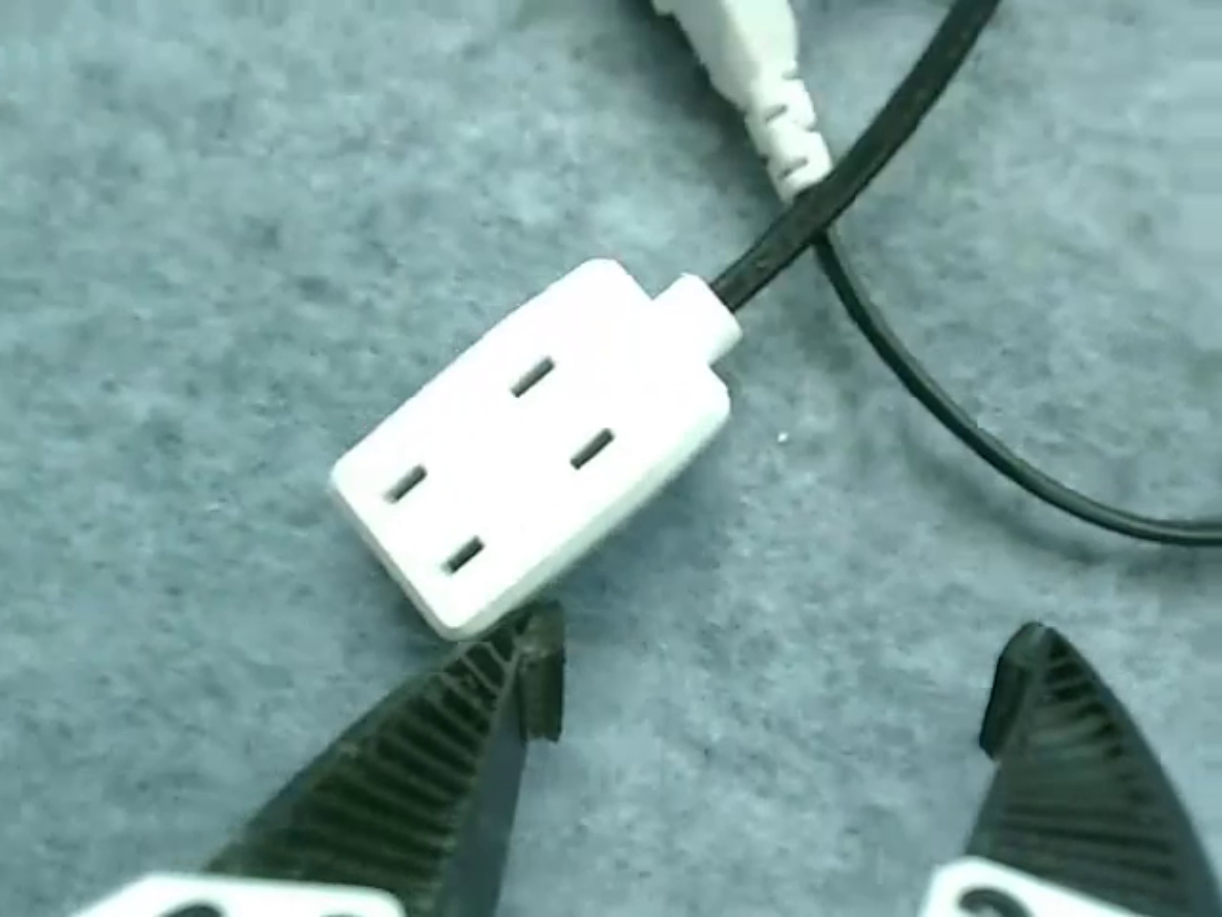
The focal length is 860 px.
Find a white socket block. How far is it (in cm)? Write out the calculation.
Position in the image: (583, 402)
Edge pixels: (386, 568), (714, 293)
Size in the image = sqrt((714 - 386)^2 + (568 - 293)^2) = 428 px
Actual size: about 5.4 cm
Depth = focal length * actual size / size in the image = 860 * 5.4 / 428 = 10.9 cm
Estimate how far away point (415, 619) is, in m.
0.130
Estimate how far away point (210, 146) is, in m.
0.130
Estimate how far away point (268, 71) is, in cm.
13.0
